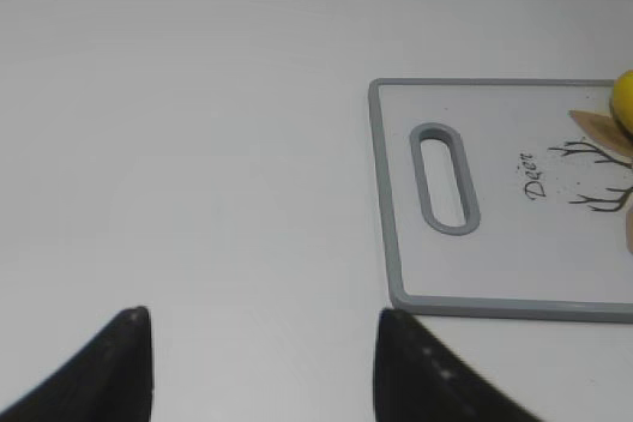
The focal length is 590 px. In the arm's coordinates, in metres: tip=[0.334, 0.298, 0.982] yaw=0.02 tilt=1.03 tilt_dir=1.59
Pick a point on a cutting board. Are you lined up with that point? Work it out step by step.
Cutting board: pixel (506, 228)
Where the gripper would land if lowered vertically: below the image
Gap right in the image ≈ 0.174 m
Gap up in the image ≈ 0.190 m
Image right, in the arm's axes = (cos(yaw), sin(yaw)) = (cos(0.02), sin(0.02)) = (1.000, 0.020)
Image up, in the arm's axes = (-sin(yaw), cos(yaw)) = (-0.020, 1.000)
Move = gap right * image right + gap up * image up = 0.174 * (1.000, 0.020) + 0.190 * (-0.020, 1.000) = (0.170, 0.193) m
New position = tip + move = (0.334, 0.298) + (0.170, 0.193) = (0.504, 0.491) m
Distance to move = sqrt(0.170^2 + 0.193^2) = 0.257 m
Lined up (within 0.02 m)? 0.257 >= 0.02, so no
